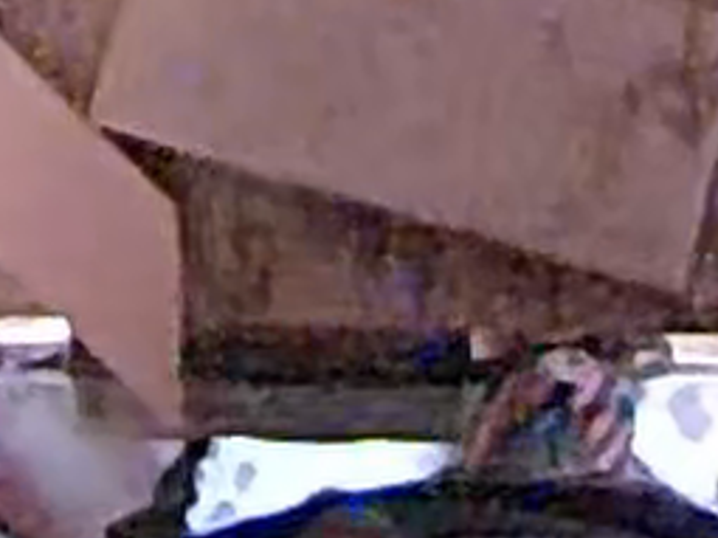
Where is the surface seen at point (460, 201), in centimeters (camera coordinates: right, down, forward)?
(3.1, -2.1, 70.2)

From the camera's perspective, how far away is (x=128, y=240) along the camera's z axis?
27.26 inches

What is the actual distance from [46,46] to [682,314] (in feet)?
0.695

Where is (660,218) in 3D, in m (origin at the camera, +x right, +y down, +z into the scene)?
(0.091, -0.016, 0.706)

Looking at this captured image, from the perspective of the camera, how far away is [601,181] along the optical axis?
2.314ft

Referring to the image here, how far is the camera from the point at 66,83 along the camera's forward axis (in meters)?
0.694

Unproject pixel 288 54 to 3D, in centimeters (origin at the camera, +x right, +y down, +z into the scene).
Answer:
(-2.2, -6.6, 69.9)

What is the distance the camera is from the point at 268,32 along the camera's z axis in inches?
27.50

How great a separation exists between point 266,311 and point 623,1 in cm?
14.6

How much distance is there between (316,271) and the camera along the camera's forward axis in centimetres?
70.1

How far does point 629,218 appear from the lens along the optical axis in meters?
0.704

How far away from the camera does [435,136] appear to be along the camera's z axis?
702 mm

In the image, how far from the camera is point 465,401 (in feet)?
2.321

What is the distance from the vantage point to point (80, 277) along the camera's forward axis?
69.3 cm

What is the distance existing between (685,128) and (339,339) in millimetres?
124
